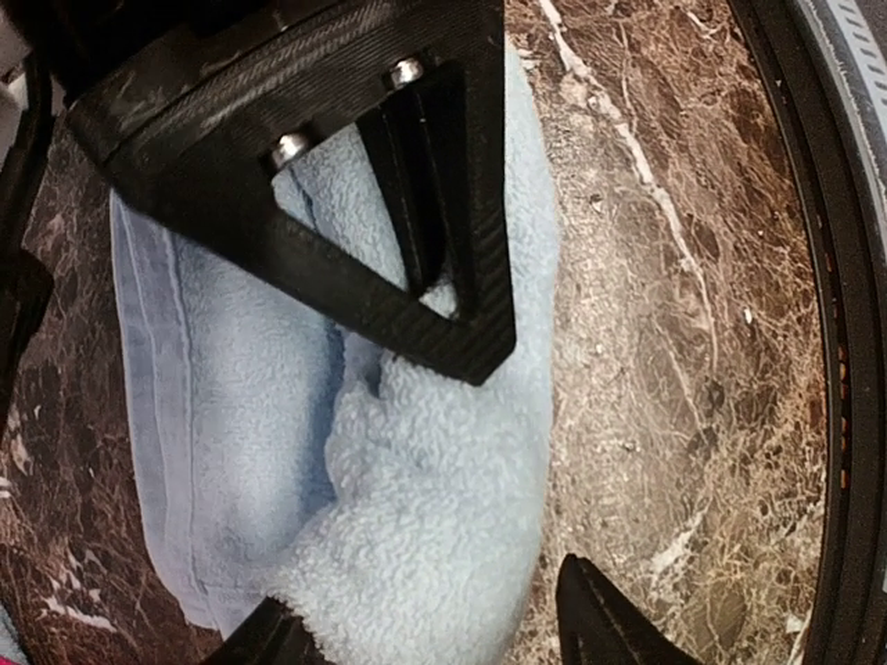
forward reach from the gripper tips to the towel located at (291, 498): 3 cm.
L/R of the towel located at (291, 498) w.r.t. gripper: Left.
